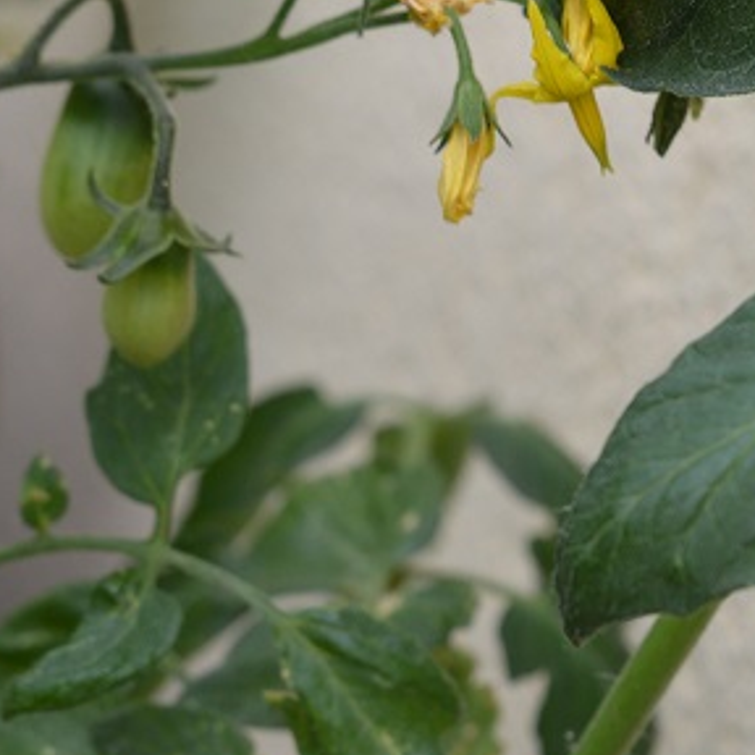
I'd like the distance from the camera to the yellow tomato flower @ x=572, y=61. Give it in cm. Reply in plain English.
The camera sees the yellow tomato flower @ x=572, y=61 at a depth of 53.6 cm.

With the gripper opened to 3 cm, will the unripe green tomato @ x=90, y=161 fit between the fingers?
yes

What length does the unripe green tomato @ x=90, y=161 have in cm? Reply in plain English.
A ruler laid along the unripe green tomato @ x=90, y=161 would read about 3.2 cm.

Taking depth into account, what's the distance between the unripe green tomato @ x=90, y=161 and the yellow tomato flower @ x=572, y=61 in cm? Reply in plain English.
distance from the unripe green tomato @ x=90, y=161 to the yellow tomato flower @ x=572, y=61 is roughly 10.1 cm

